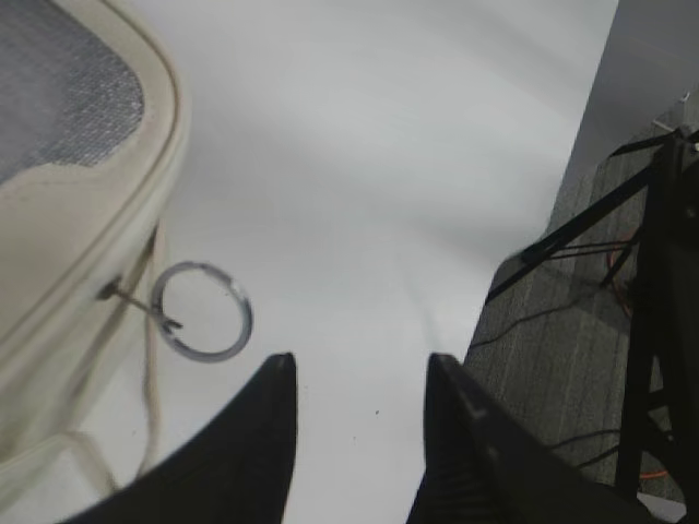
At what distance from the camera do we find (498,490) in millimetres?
70

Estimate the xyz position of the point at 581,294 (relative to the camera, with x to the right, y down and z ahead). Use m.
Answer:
(0.596, 0.123, 1.405)

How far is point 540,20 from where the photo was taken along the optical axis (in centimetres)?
40.2

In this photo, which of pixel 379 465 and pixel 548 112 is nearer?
pixel 379 465

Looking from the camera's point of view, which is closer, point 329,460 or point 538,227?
point 329,460

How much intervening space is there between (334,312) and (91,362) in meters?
0.108

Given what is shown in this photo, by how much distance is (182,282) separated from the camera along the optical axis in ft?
0.803

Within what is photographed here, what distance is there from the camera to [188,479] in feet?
0.232

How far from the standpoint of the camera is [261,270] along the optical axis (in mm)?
259

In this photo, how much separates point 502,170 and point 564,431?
110.1cm

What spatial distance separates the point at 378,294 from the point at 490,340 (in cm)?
106.2

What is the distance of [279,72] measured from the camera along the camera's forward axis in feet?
1.008

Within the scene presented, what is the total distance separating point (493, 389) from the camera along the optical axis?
1.229 meters

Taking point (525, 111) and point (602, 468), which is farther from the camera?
point (602, 468)

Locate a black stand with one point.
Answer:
[656, 329]

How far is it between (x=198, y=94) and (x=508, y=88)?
206 mm

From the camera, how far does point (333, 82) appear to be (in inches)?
12.57

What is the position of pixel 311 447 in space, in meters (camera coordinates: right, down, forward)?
(-0.018, 0.089, 0.239)
